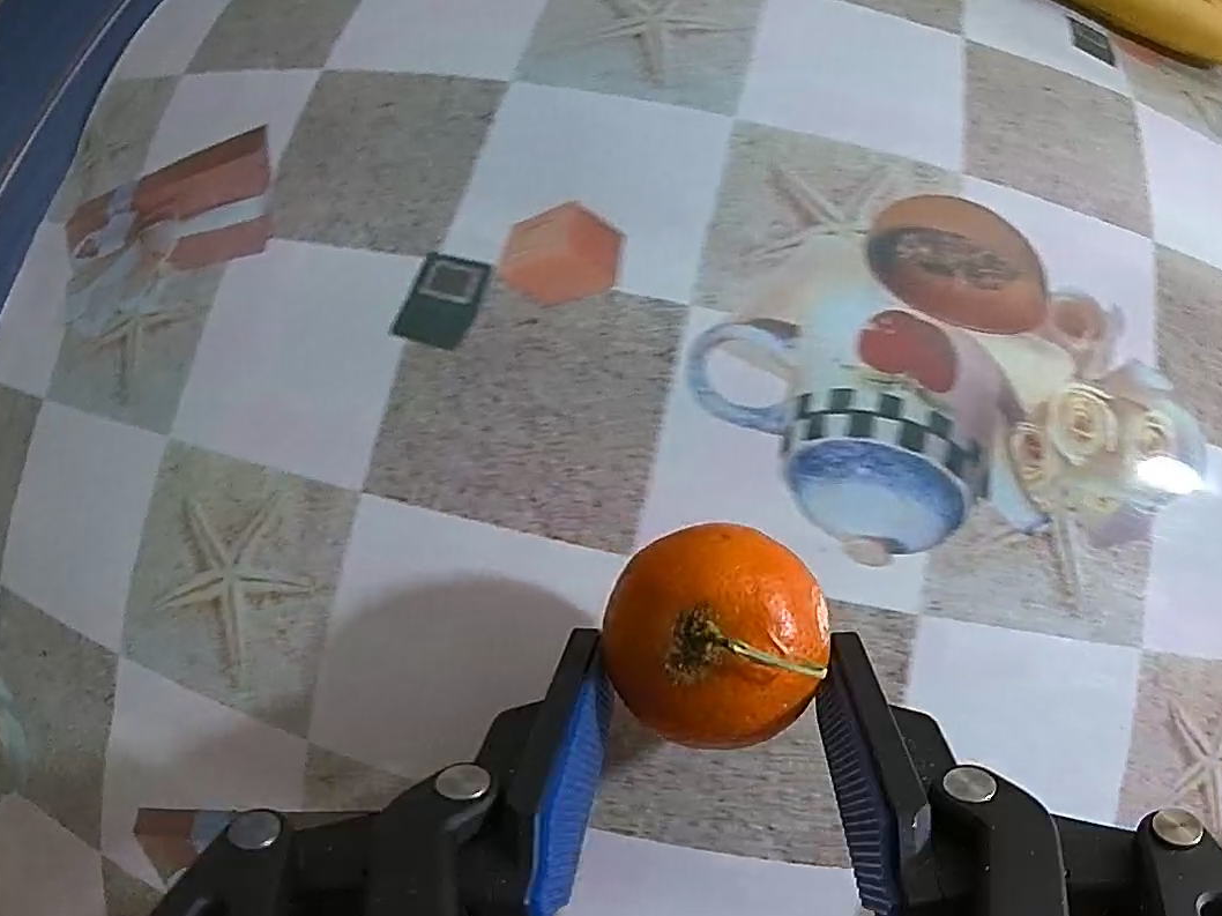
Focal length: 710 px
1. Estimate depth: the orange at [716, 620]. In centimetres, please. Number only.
9.5
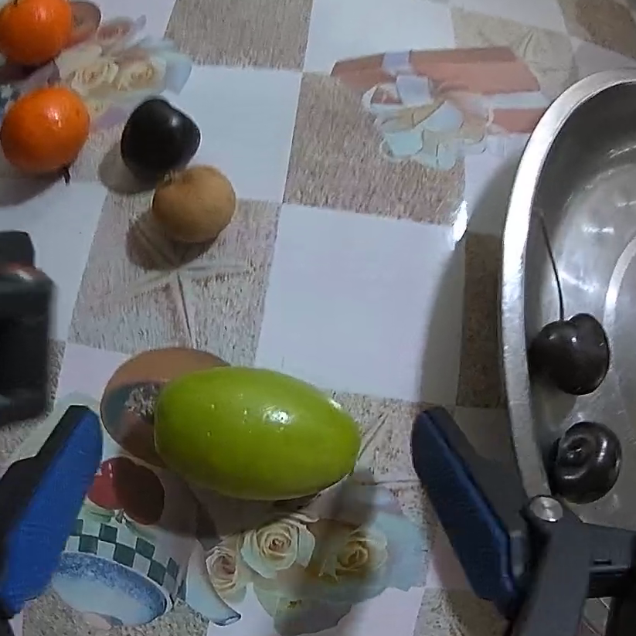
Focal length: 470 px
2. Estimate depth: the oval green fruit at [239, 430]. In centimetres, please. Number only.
11.2
